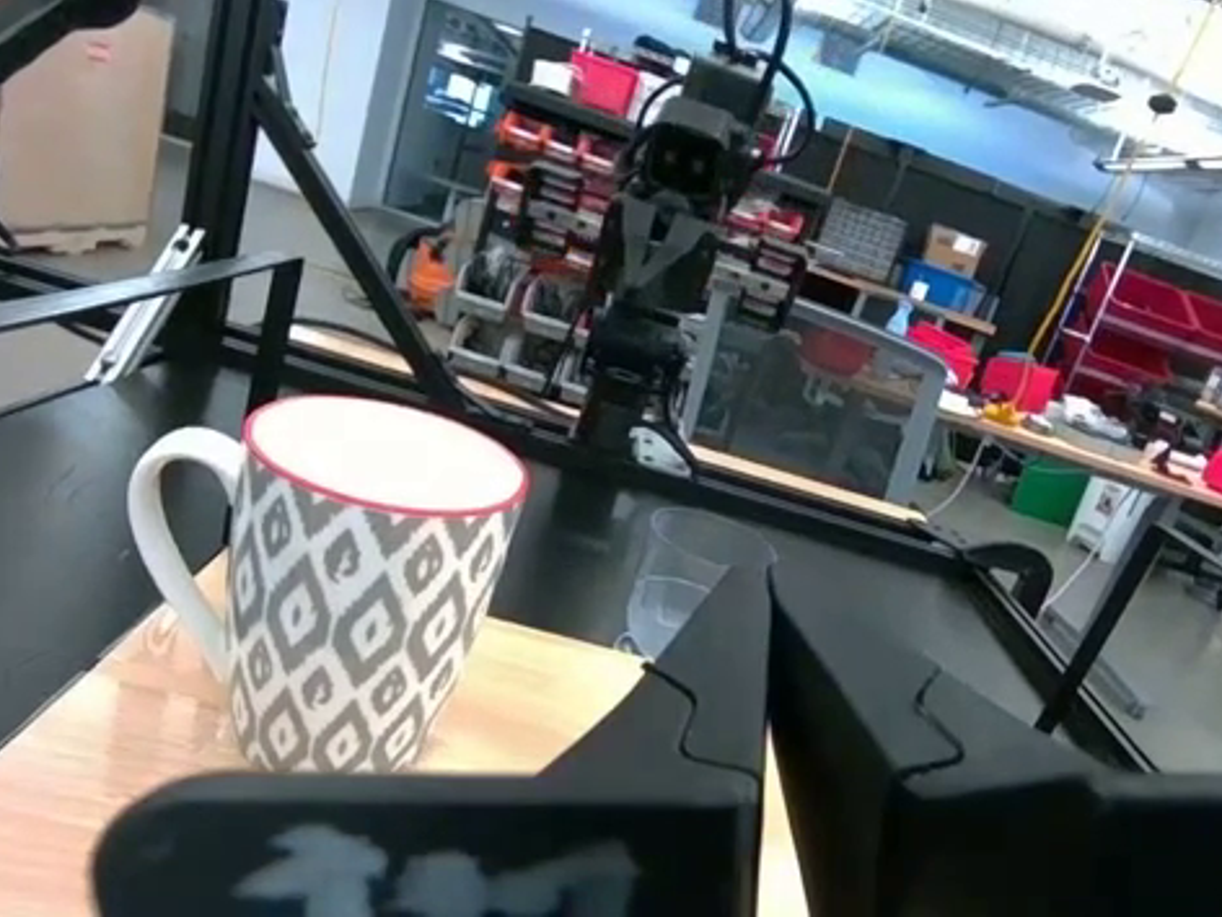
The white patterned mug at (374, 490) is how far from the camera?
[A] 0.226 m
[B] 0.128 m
[A] 0.226 m
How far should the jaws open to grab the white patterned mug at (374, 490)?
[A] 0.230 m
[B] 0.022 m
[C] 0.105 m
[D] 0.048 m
[C] 0.105 m
